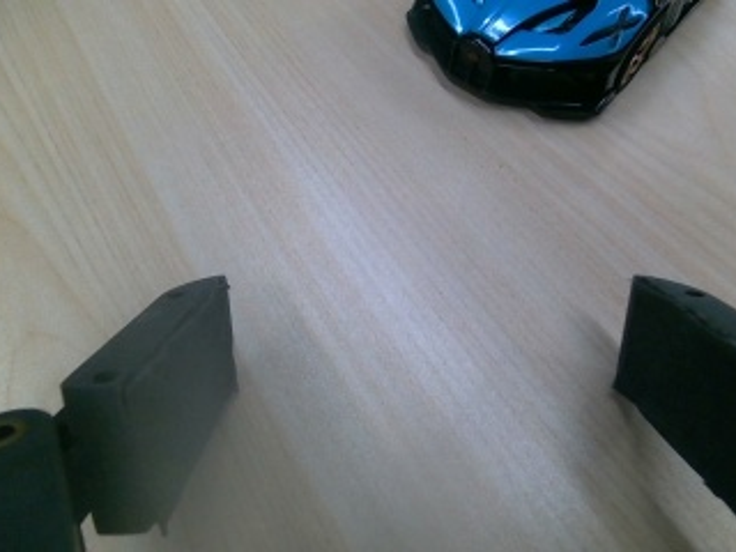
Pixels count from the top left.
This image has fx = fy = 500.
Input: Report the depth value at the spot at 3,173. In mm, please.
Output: Estimated at 133 mm.
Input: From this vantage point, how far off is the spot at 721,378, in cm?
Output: Depth: 6.6 cm.
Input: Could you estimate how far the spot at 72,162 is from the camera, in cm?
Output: Roughly 13.4 cm from the viewpoint.
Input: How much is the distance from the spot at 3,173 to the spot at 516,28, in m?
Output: I'd say 0.138 m.
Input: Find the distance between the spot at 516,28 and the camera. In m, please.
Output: The camera is 0.126 m from the spot at 516,28.
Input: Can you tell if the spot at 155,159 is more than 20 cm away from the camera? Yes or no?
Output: No.
